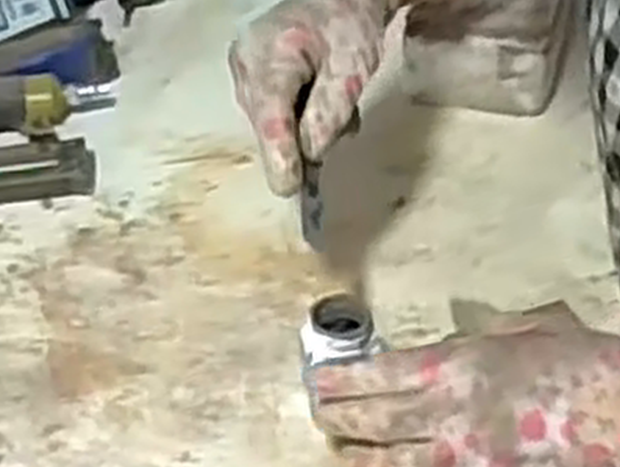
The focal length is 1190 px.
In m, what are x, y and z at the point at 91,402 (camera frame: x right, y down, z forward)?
(-0.124, 0.095, 0.664)

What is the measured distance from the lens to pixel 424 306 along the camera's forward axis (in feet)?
2.323

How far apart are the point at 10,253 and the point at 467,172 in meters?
0.308

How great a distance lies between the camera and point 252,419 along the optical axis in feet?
2.124

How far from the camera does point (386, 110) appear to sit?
902 millimetres

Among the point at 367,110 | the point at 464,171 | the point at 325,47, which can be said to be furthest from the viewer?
the point at 367,110

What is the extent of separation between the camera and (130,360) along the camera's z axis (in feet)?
2.252

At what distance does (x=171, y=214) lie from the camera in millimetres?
792

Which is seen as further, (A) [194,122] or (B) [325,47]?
(A) [194,122]

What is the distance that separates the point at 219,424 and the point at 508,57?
343mm

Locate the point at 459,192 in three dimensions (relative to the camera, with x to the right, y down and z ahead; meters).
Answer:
(0.098, -0.026, 0.784)

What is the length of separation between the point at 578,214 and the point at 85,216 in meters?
0.324

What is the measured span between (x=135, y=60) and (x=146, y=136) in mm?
103

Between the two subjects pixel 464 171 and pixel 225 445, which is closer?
pixel 225 445

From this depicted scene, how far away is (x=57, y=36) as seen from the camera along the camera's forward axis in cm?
90.6

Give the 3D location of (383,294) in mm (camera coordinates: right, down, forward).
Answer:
(44, 37, 721)

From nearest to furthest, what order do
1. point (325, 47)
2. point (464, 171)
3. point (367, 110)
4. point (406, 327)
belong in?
point (325, 47), point (406, 327), point (464, 171), point (367, 110)

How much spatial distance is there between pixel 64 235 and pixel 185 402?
7.15 inches

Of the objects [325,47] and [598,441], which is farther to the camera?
[325,47]

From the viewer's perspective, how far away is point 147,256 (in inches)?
29.90

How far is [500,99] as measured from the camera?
84.6 centimetres

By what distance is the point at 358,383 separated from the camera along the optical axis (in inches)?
22.12

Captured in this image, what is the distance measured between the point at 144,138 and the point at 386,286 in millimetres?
242
